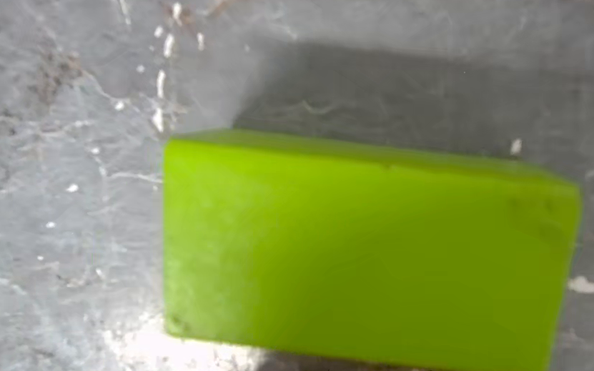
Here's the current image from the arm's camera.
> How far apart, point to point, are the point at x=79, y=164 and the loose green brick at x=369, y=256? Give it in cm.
6.8 cm.
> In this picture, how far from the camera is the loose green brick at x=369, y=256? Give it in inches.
2.7 in.
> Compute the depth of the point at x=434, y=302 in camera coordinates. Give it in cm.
6.8 cm.
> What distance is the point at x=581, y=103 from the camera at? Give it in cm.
8.7 cm.
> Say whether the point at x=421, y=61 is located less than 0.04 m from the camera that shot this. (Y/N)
N.
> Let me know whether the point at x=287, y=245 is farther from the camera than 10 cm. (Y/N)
N.
